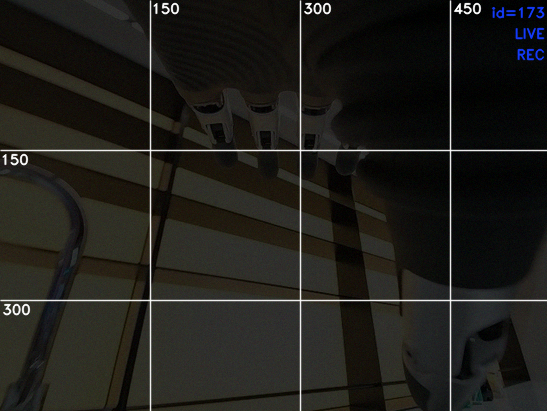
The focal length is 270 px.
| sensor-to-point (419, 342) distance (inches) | 3.0 |
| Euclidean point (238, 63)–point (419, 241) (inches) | 2.5 |
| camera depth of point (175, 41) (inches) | 2.7 |
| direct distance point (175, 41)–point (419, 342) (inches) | 4.0 |
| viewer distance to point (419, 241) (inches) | 2.4 |
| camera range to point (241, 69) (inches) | 2.9 |
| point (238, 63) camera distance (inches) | 2.9 |
